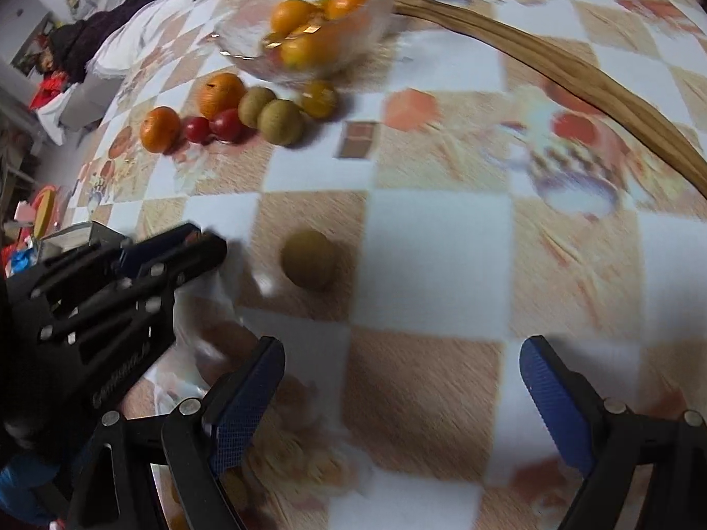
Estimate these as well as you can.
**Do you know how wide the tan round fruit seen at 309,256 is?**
1.0 in

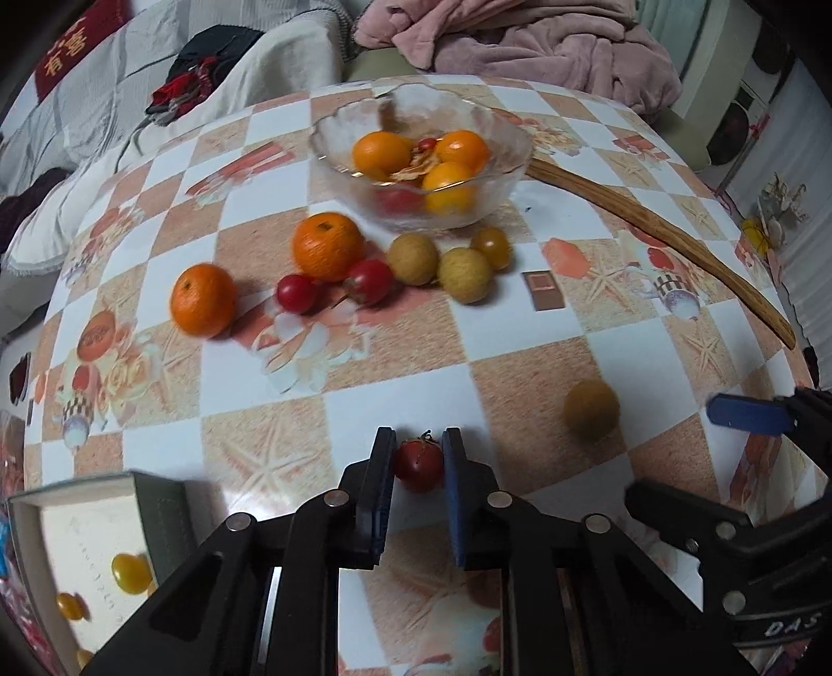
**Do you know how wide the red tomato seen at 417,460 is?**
0.7 in

